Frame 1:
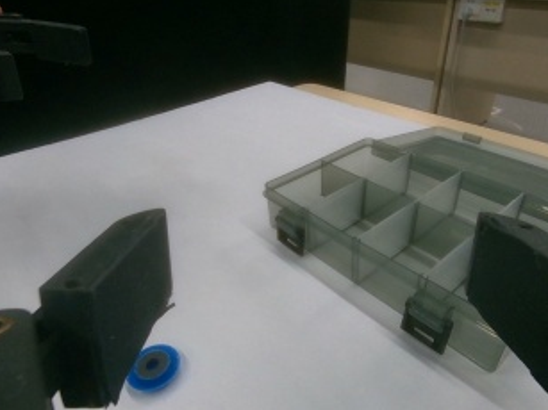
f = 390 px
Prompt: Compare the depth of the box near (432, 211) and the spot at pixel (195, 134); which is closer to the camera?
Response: I'd say the box near (432, 211).

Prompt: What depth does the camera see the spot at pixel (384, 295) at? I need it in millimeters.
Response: That's 243 mm.

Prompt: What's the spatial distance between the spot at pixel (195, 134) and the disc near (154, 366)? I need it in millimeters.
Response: Roughly 347 mm.

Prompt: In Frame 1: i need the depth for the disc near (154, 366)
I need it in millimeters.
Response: That's 216 mm.

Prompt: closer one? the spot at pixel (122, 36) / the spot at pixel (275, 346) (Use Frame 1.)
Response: The spot at pixel (275, 346) is the nearer one.

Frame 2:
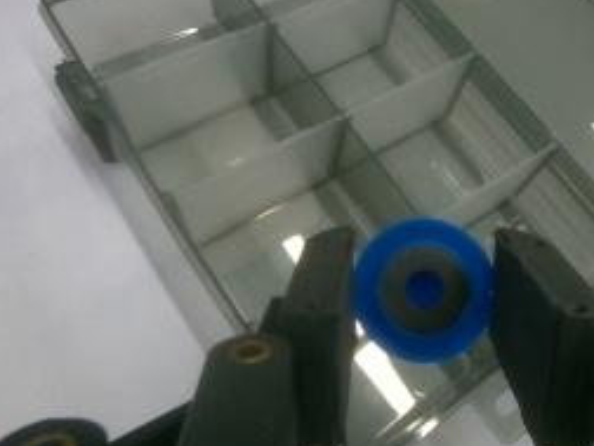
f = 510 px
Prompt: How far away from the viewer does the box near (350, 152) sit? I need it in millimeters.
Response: Roughly 183 mm from the viewpoint.

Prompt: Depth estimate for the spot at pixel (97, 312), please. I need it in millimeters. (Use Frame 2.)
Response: 186 mm.

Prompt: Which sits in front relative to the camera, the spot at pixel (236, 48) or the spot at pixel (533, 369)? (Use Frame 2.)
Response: The spot at pixel (533, 369) is in front.

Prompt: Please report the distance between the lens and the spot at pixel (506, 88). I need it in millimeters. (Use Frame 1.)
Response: I'd estimate 1438 mm.

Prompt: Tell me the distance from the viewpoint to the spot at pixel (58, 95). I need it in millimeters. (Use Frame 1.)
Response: 757 mm.

